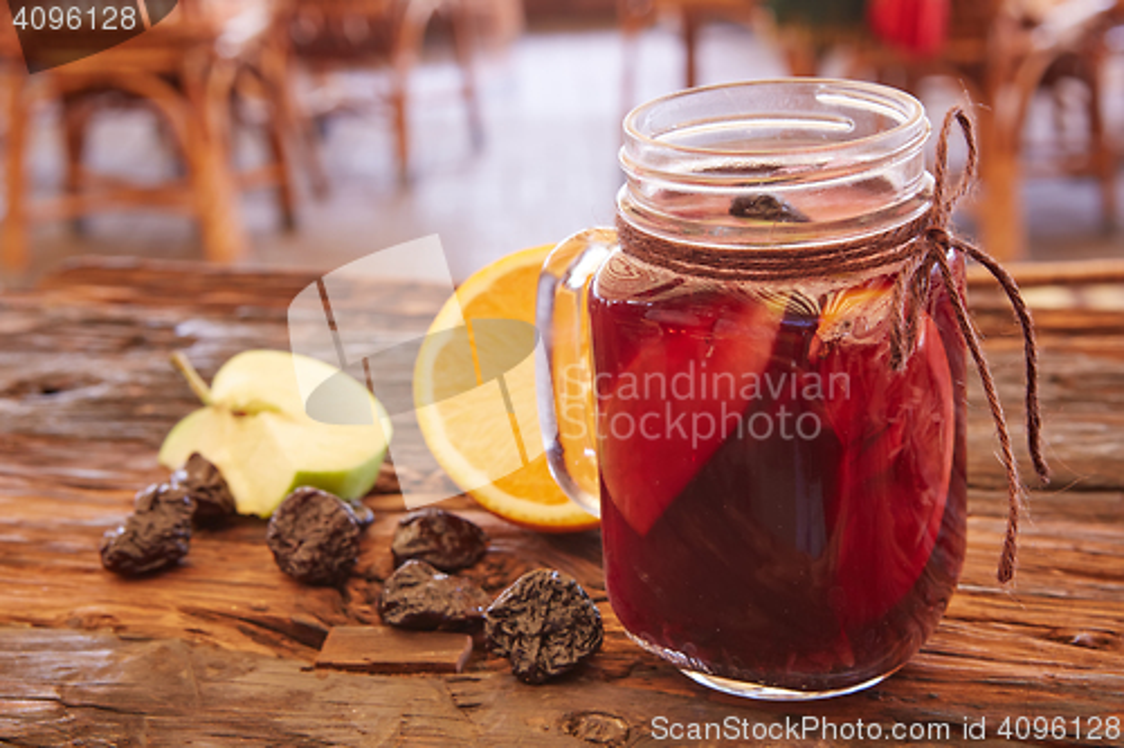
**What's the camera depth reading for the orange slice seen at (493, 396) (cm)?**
Around 43.2 cm

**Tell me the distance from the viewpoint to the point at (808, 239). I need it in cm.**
Around 32.9 cm

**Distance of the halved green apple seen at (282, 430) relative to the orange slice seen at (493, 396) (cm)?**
Around 6.1 cm

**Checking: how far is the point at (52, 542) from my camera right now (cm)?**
Around 44.2 cm

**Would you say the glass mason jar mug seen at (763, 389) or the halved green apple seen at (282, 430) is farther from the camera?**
The halved green apple

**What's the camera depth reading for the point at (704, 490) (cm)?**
Around 34.3 cm

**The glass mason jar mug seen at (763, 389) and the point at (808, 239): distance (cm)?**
Around 3.2 cm

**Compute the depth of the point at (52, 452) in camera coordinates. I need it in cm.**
Around 49.3 cm

